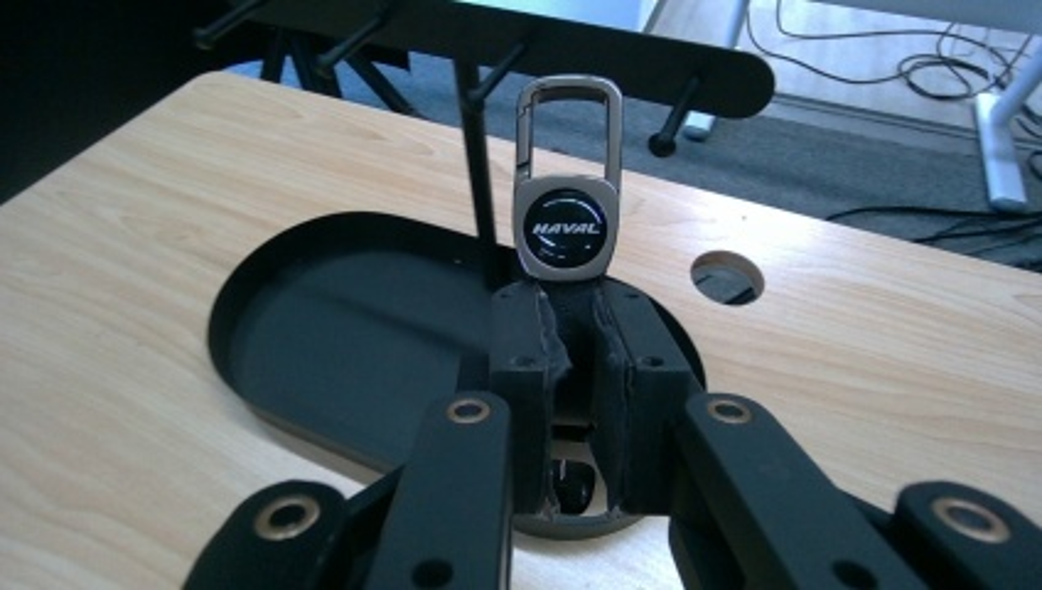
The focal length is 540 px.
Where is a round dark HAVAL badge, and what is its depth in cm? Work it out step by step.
Location: (566, 227)
Edge pixels: (524, 228), (605, 228)
Apparent span = 605 - 524 = 81 px
True span ≈ 1.6 cm
Depth = focal length · true span / apparent span = 540 · 1.6 / 81 = 10.7 cm
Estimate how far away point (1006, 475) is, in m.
0.282
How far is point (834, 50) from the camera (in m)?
1.826
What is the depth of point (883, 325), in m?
0.342
